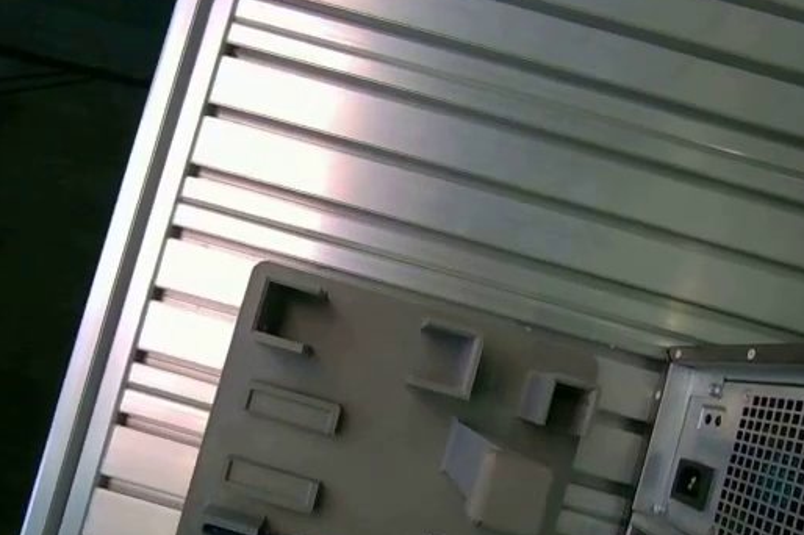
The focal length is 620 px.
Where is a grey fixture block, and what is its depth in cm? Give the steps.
Position in the image: (271, 402)
Opposite edges: (247, 395), (337, 421)
Apparent size = sqrt((337 - 247)^2 + (421 - 395)^2) = 94 px
Physical size: about 5.5 cm
Depth = focal length * physical size / apparent size = 620 * 5.5 / 94 = 36.3 cm
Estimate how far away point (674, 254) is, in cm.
37.8
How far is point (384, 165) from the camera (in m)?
0.38
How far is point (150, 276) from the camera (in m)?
0.38
